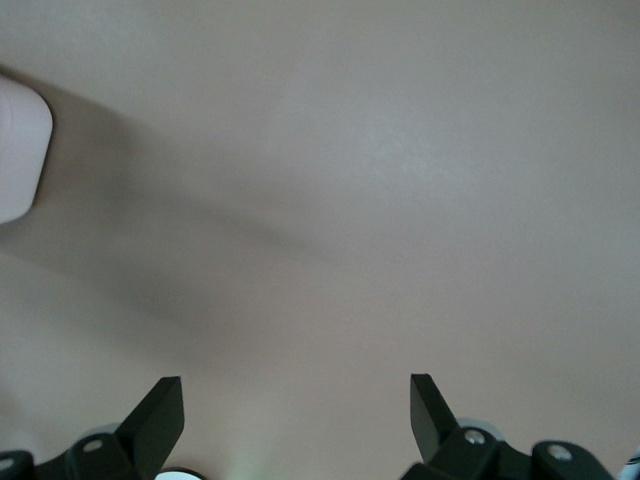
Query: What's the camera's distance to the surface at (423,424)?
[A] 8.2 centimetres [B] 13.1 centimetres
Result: [B] 13.1 centimetres
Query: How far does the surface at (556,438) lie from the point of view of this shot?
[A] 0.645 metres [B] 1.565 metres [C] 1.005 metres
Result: [A] 0.645 metres
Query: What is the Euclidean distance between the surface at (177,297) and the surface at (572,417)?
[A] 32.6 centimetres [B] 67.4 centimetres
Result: [B] 67.4 centimetres
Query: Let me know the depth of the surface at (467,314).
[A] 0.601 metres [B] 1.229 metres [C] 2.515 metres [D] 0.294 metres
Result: [A] 0.601 metres
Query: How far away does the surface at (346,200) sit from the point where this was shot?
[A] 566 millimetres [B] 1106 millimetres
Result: [A] 566 millimetres
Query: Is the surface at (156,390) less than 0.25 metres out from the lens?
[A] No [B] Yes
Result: [B] Yes
